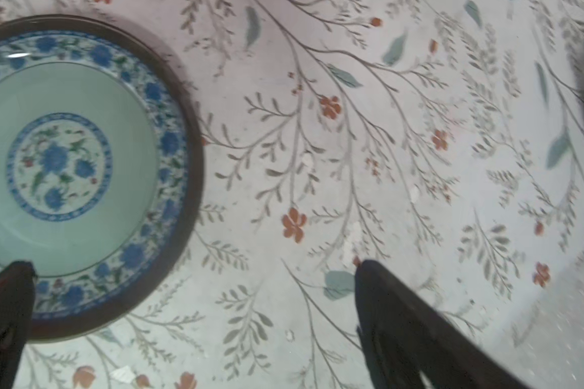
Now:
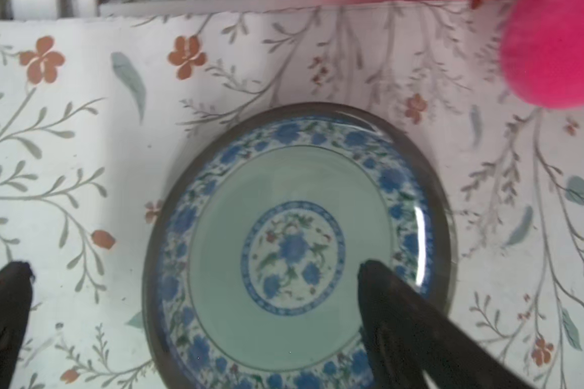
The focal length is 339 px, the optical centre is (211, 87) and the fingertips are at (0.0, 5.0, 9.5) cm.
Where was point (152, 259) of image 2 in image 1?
out of view
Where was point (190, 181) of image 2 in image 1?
out of view
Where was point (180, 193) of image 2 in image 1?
out of view
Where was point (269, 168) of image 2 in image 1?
out of view
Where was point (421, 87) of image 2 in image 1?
out of view
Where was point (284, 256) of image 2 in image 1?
[50, 169]
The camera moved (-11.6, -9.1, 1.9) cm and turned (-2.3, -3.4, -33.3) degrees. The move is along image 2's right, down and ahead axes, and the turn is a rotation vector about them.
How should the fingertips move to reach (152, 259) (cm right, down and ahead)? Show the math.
Match in image 1: out of view, so can't triangulate
Depth: about 14.4 cm
Right of the camera: about -2.5 cm
Down from the camera: about 6.9 cm
Offset = (right, down, depth) - fingertips = (-2.5, 6.9, 14.4) - (0.0, 5.0, 9.5) = (-2.5, 1.9, 4.9) cm
Between the fingers? no
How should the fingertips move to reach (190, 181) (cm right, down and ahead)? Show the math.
Match in image 1: out of view, so can't triangulate
Depth: about 14.6 cm
Right of the camera: about -0.9 cm
Down from the camera: about 3.8 cm
Offset = (right, down, depth) - fingertips = (-0.9, 3.8, 14.6) - (0.0, 5.0, 9.5) = (-0.9, -1.2, 5.1) cm
Between the fingers? no
